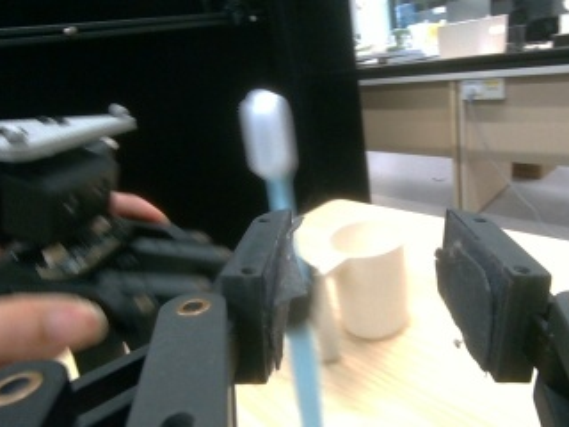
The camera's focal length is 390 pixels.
> how long is the thing, the cup at <368, 280>
[centimeters] Reply in plain English.
It measures roughly 10.9 cm.
> need width of the cup at <368, 280>
[centimeters] Reply in plain English.
My estimate is 6.2 cm.
